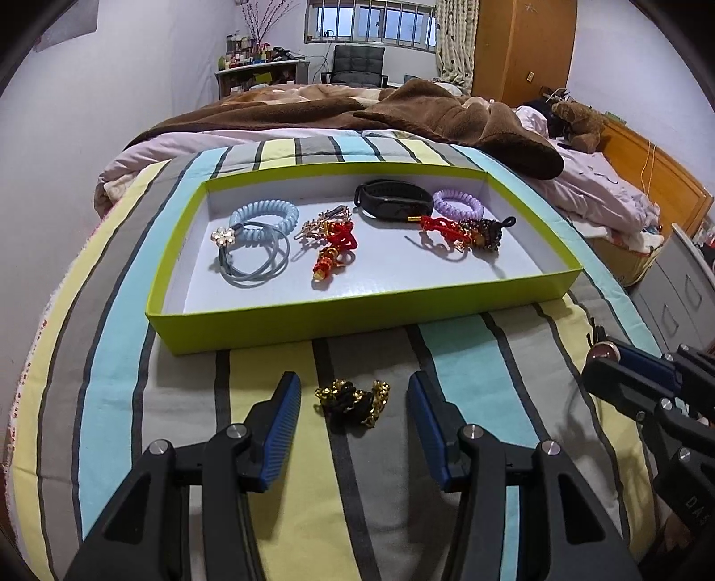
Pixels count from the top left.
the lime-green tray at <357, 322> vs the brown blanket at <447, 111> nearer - the lime-green tray
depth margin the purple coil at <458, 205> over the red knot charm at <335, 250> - 78 mm
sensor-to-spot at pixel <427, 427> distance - 88 mm
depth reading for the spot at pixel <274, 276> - 165 mm
